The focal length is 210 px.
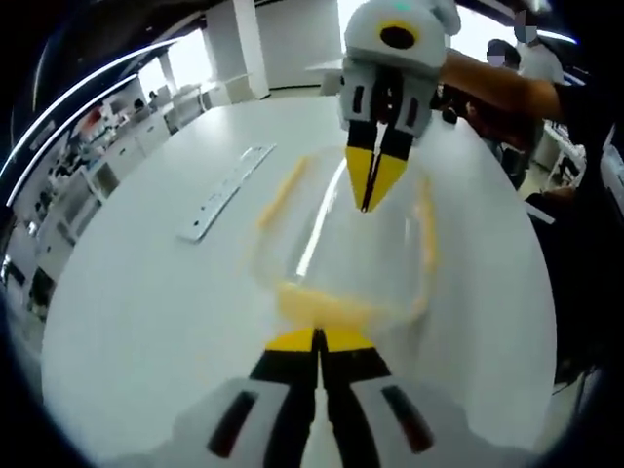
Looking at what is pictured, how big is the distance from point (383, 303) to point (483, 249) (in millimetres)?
172

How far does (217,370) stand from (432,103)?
31.8cm

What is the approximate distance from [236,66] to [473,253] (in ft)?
15.288

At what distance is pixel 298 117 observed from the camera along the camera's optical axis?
1.752 feet

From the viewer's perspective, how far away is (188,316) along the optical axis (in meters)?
0.194

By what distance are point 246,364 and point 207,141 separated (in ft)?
1.920

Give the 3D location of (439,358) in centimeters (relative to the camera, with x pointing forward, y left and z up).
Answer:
(14.6, -12.1, -12.2)

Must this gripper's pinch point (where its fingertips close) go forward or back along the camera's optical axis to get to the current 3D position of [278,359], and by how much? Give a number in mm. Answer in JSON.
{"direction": "back", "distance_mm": 53}

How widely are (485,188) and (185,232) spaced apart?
540 millimetres

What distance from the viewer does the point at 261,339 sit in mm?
178

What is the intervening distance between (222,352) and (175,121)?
2614mm

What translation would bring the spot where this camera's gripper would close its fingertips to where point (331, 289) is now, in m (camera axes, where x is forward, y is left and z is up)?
(0.085, -0.019, -0.008)

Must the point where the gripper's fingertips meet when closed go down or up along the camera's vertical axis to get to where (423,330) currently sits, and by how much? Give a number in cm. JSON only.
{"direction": "down", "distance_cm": 4.6}

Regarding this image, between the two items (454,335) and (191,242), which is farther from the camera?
(191,242)

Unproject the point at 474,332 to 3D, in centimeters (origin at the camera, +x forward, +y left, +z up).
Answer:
(15.2, -17.2, -10.8)

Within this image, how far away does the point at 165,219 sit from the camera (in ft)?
0.999

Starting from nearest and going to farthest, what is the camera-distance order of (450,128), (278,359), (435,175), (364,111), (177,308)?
1. (278,359)
2. (364,111)
3. (177,308)
4. (435,175)
5. (450,128)

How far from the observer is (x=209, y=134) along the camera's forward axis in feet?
1.818

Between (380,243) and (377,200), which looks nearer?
(377,200)

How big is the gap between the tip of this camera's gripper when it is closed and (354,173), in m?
0.103

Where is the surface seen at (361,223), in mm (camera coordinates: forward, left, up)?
(260, -59, 12)

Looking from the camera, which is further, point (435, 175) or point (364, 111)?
point (435, 175)

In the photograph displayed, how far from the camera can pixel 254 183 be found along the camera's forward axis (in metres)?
0.336

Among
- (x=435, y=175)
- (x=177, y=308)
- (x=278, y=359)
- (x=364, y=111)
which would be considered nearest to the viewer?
(x=278, y=359)

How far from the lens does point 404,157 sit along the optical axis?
13.9 cm

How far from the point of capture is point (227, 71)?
2.989 metres

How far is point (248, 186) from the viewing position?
1.093ft
